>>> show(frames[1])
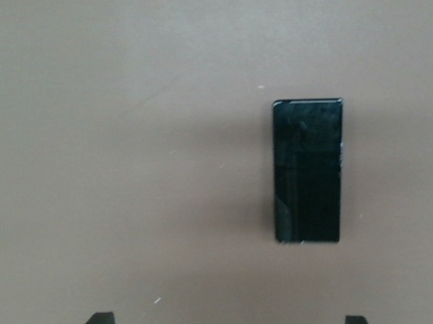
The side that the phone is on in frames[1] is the right.
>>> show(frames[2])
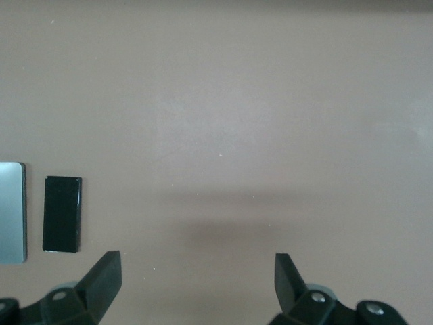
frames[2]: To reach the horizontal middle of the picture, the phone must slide right.
